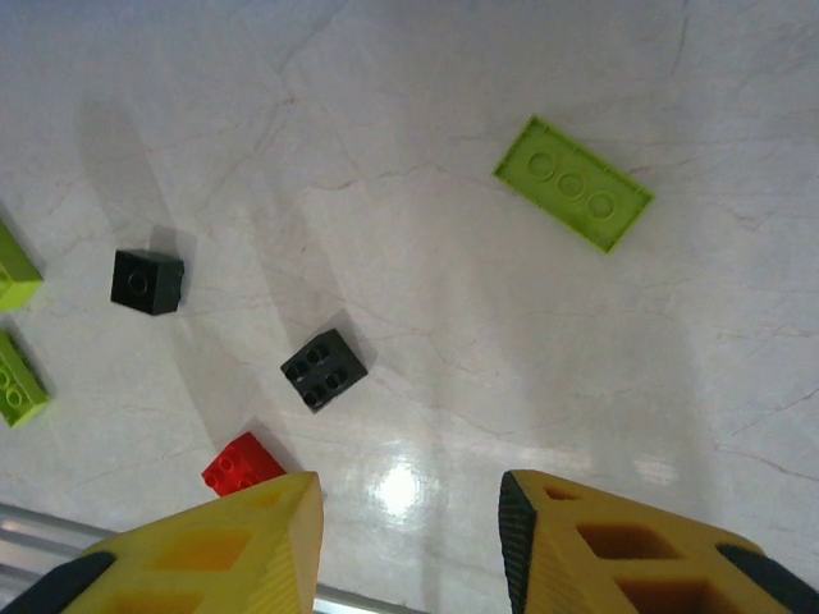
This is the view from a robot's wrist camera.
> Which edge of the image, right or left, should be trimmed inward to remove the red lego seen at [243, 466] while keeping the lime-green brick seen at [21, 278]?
right
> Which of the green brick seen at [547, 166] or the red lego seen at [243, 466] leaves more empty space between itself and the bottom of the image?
the green brick
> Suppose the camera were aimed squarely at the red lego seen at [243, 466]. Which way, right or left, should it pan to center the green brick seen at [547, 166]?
right
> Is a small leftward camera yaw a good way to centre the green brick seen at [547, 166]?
no
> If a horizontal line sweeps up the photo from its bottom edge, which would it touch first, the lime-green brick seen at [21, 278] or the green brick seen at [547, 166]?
the lime-green brick
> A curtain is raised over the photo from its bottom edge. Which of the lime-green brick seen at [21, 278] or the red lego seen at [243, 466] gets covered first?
the red lego
